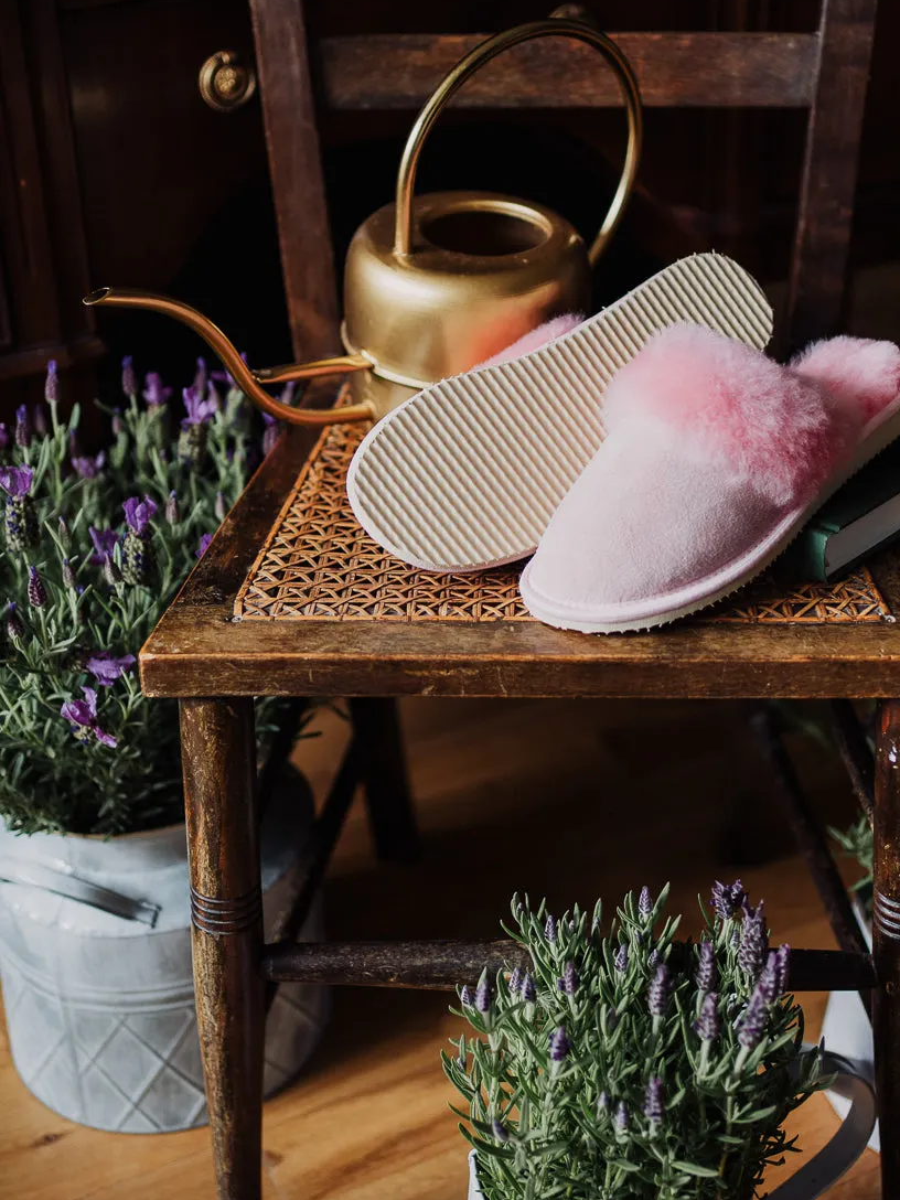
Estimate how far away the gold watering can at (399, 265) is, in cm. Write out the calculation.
Edge pixels: (88, 303), (637, 80)
True size ≈ 34.4 cm
Apparent size = √((637 - 88)² + (303 - 80)²) = 593 px
Focal length ≈ 1640 px
Distance = focal length · true size / apparent size = 1640 · 34.4 / 593 = 95.1 cm
